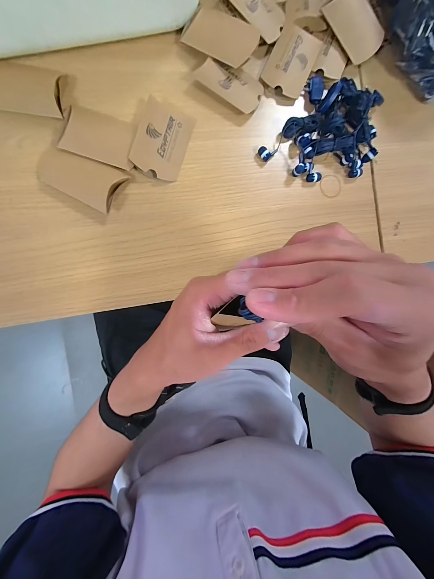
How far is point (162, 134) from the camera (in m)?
0.27
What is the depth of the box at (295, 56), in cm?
29.9
